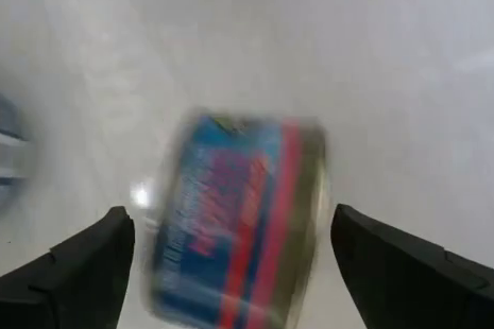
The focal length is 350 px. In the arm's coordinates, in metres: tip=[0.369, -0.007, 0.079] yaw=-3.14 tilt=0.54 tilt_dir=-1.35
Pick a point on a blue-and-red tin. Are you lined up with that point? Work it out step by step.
Blue-and-red tin: at (235, 231)
Spot straight below the gripper: (232, 226)
Offset right in the image ≈ 0.001 m
Offset up in the image ≈ -0.002 m
Image right, in the arm's axes = (cos(yaw), sin(yaw)) = (cos(-3.14), sin(-3.14)) = (-1.000, -0.002)
Image up, in the arm's axes = (-sin(yaw), cos(yaw)) = (0.002, -1.000)
Move = offset right × image right + offset up × image up = 0.001 × (-1.000, -0.002) + (-0.002) × (0.002, -1.000) = (-0.001, 0.002) m
New position = tip + move = (0.369, -0.007) + (-0.001, 0.002) = (0.368, -0.005) m
Distance to move = √((-0.001)² + 0.002²) = 0.002 m
Lined up (within 0.02 m)? 0.002 < 0.02, so yes
